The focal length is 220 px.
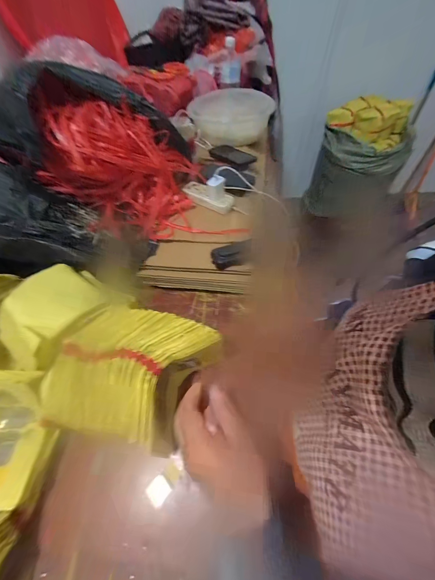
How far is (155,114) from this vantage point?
0.497 meters

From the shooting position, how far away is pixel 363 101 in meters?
1.346

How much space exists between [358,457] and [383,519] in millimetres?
34

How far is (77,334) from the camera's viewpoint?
0.352m

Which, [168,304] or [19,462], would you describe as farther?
[168,304]

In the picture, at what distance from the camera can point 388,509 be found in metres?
0.149

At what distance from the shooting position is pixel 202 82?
0.866 metres

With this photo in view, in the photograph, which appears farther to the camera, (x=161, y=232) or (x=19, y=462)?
(x=161, y=232)

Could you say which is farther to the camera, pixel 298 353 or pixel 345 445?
pixel 298 353

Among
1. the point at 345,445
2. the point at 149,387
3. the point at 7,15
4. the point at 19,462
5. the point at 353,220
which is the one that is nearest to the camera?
the point at 345,445

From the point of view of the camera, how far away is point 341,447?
0.191m

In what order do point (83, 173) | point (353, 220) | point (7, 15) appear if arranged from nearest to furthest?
point (83, 173) < point (7, 15) < point (353, 220)

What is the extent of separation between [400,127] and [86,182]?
5.609 feet

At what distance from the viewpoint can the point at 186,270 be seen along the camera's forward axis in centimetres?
47.9

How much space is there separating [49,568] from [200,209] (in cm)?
66.8

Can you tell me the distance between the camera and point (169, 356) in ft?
1.035

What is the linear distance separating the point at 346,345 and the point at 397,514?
0.391 feet

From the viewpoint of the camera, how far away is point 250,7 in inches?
40.25

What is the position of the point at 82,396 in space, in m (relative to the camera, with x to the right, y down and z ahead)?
(-0.175, 0.137, 0.288)

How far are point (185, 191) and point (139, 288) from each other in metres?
0.290

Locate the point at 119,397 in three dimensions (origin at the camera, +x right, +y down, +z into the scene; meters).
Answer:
(-0.125, 0.136, 0.284)

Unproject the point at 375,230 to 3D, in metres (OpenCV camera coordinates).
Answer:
(1.211, -0.463, 1.720)

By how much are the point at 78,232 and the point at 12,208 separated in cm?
11.6
